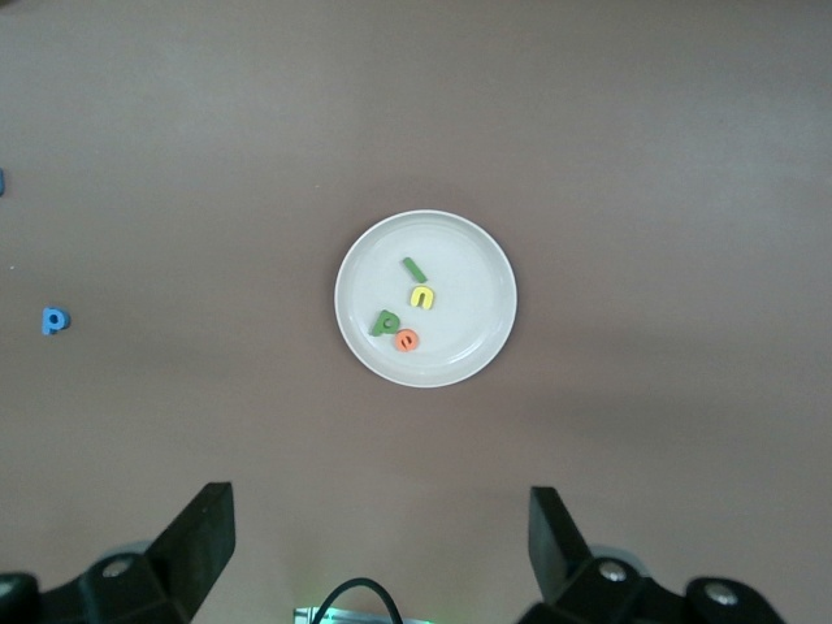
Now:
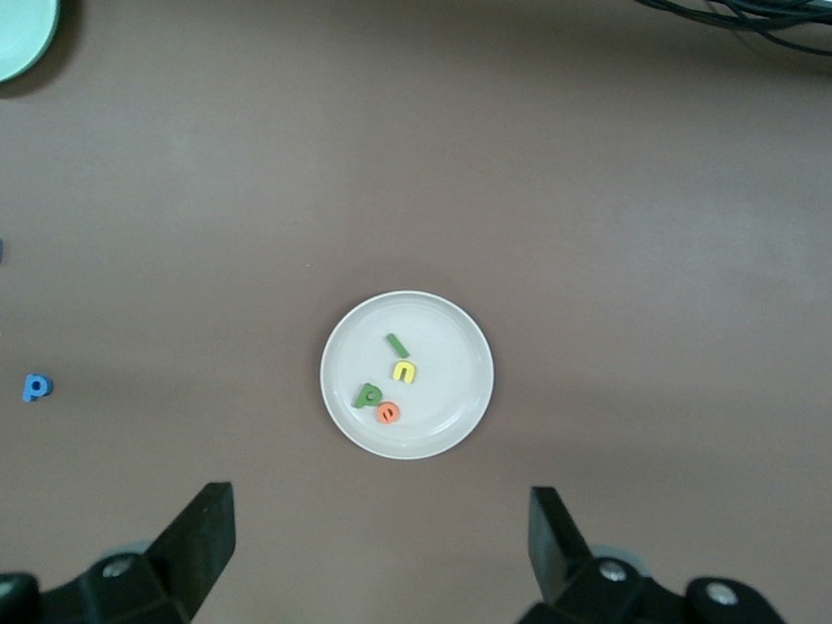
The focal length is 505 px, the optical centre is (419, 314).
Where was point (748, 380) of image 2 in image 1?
[796, 301]
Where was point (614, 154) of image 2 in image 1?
[654, 46]
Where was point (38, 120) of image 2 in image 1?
[20, 33]
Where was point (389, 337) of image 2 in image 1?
[405, 261]
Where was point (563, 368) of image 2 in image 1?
[592, 291]
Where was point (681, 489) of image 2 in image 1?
[716, 416]
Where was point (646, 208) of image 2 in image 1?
[689, 110]
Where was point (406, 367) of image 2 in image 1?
[424, 292]
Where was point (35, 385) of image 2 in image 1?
[53, 318]
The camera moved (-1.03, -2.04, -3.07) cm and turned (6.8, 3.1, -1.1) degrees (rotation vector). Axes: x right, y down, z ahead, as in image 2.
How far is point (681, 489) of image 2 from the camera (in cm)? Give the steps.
Match in image 1: (716, 416)
Lens distortion: small
Without the rotation = (716, 416) rotated by (-6.8, -3.1, 1.1) degrees = (686, 482)
Parallax in y = 482 - 489 = -7 px, too small to triangulate
Estimated depth ~ 62.7 cm
